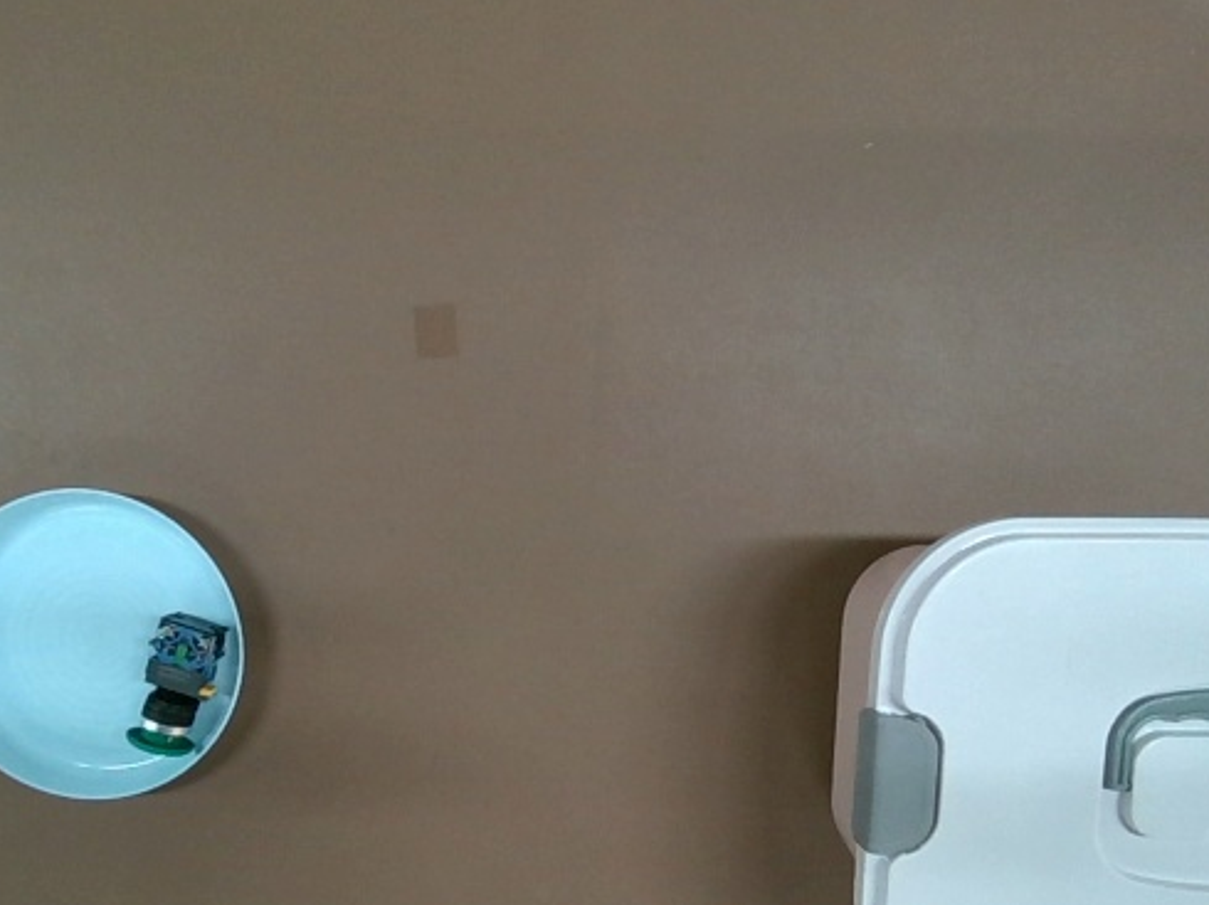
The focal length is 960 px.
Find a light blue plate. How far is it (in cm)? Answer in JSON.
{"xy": [53, 593], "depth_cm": 56.8}
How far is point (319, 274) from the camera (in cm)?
54.6
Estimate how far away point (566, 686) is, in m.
0.580
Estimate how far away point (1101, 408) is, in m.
0.557
